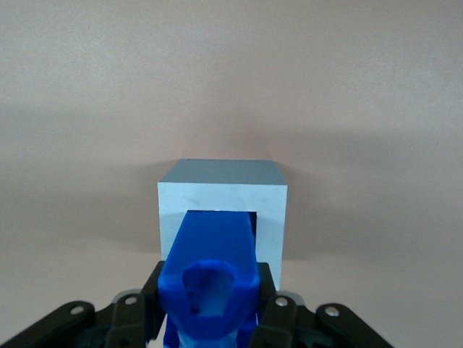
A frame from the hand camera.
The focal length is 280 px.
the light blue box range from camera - 19.2 cm
